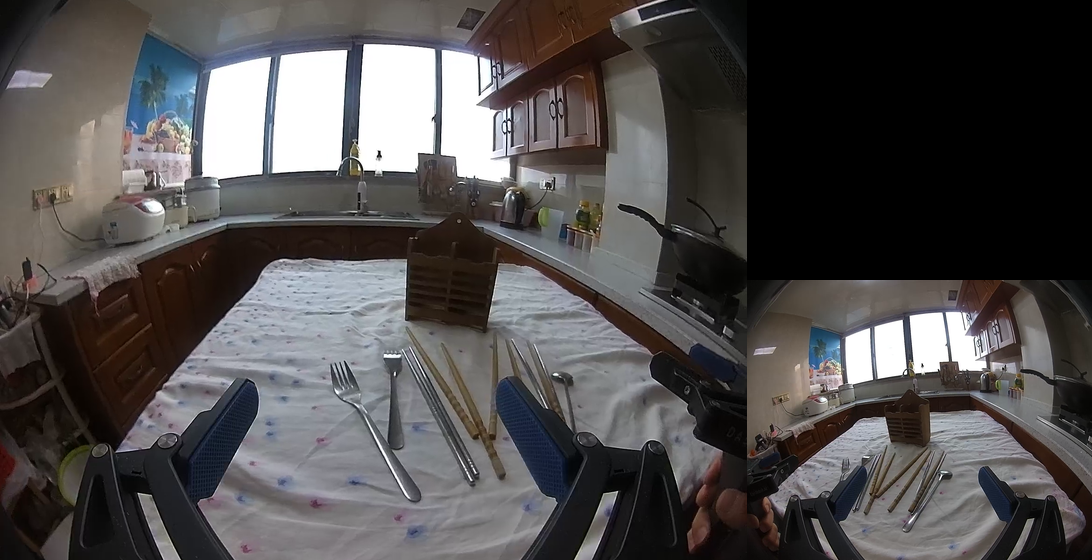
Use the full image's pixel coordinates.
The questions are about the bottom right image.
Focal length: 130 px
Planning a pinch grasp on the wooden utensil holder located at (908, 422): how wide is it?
6in
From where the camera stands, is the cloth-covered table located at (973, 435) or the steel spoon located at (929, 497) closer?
The steel spoon
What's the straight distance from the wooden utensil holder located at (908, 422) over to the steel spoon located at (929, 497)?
10in
